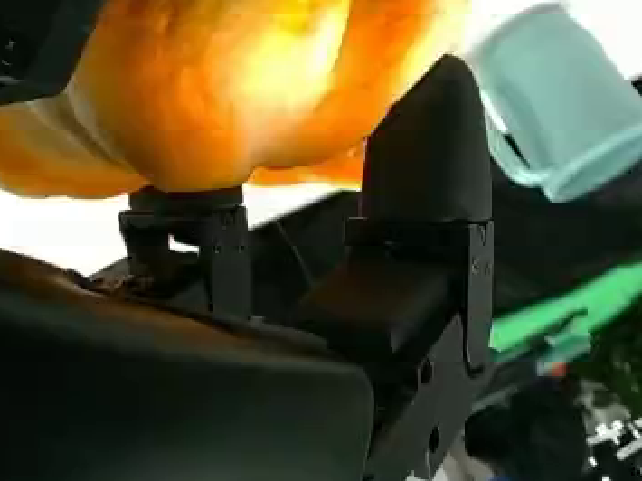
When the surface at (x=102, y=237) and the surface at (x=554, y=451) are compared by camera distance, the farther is the surface at (x=554, y=451).
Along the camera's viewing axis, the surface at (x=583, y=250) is 34.9 in out.
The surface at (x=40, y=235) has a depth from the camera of 14.6 in.
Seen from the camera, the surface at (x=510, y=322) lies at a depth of 34.5 in.
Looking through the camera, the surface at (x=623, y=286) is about 40.6 in away.
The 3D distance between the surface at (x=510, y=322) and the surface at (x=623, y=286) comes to 10.5 in.
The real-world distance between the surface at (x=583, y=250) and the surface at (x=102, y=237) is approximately 26.3 in.
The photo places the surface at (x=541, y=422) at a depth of 130.7 in.
